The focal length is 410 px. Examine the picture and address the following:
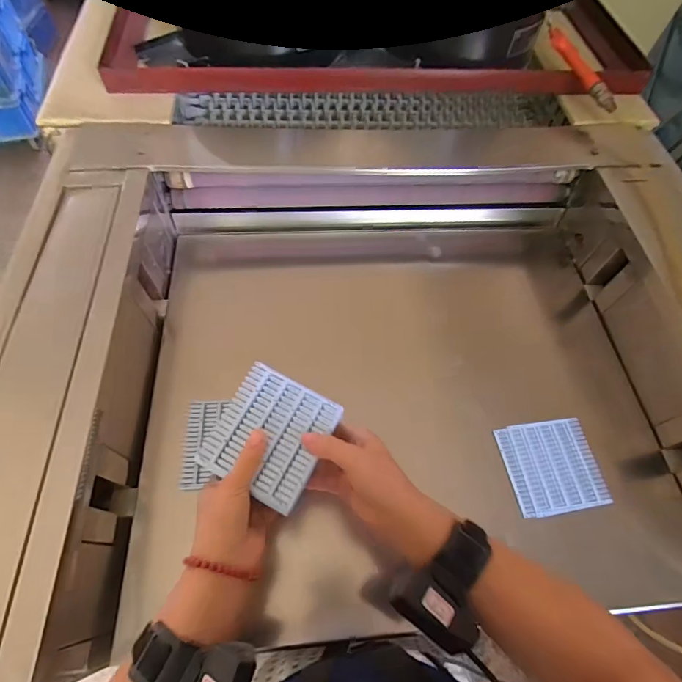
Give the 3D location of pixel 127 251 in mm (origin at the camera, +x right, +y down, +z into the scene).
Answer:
(-272, -114, 521)

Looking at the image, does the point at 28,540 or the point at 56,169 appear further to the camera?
the point at 56,169

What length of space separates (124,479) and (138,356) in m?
0.152

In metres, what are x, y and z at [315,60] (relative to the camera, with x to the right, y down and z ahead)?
(-0.047, -0.517, 0.751)

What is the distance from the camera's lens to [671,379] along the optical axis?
0.533 m

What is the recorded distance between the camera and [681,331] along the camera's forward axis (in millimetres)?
504

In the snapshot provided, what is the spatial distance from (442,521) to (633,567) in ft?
1.341

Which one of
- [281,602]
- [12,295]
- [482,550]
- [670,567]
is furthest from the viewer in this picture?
[281,602]

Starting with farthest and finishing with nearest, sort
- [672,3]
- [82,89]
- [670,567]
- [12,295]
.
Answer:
[672,3]
[82,89]
[670,567]
[12,295]

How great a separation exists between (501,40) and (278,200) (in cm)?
50.0

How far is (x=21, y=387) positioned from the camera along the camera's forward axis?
0.426 metres

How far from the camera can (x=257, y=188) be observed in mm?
689

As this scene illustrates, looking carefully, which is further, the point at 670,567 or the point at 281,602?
the point at 281,602

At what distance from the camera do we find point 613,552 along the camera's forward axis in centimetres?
59.3

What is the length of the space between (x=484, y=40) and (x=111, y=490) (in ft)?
3.070

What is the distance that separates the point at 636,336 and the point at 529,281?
296 millimetres

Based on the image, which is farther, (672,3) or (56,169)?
(672,3)

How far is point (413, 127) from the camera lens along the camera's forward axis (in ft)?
2.573

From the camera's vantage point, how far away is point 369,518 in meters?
0.398

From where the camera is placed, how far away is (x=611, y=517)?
59.9 centimetres

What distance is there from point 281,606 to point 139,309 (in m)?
0.672

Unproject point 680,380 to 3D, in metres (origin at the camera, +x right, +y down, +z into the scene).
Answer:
(0.433, 0.051, 0.521)

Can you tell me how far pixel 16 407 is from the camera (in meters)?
0.417
